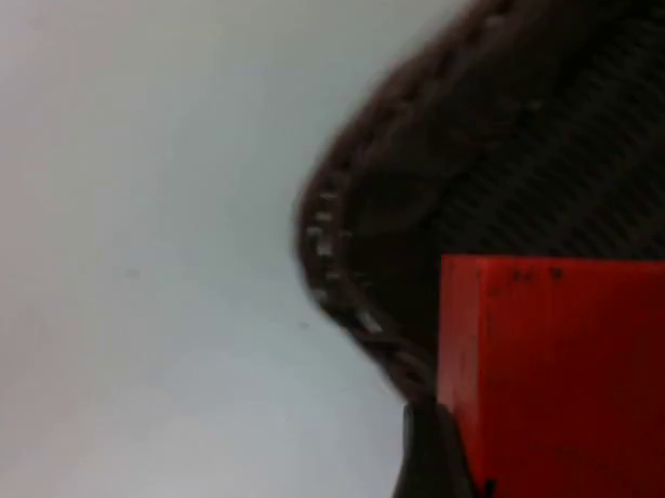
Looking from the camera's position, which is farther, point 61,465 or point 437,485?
point 61,465

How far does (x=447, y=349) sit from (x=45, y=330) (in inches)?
7.59

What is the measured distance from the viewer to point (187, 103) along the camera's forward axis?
261mm

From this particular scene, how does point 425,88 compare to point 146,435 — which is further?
point 146,435

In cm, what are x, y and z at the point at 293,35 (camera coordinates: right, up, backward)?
(-1.5, 8.3, -25.9)

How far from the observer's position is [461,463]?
0.090 meters

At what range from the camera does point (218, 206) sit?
262 millimetres

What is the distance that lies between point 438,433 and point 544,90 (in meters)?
0.174

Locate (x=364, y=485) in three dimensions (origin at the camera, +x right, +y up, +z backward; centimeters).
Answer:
(1.3, -9.6, -26.4)

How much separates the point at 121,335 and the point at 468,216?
144 millimetres

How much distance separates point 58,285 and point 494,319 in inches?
8.55

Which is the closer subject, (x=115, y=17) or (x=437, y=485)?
(x=437, y=485)

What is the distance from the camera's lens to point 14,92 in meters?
0.261

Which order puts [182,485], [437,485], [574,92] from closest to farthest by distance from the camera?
[437,485], [574,92], [182,485]

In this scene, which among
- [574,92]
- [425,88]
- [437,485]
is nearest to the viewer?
[437,485]

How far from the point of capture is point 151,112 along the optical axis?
10.27 inches

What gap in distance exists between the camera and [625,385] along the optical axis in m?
0.089

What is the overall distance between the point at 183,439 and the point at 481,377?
0.200 meters

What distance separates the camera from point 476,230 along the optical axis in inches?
9.70

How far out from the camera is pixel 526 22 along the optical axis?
0.642 ft

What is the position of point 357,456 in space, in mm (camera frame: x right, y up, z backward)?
(10, -84, -264)

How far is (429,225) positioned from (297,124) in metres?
0.066

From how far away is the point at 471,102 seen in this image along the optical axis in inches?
8.08
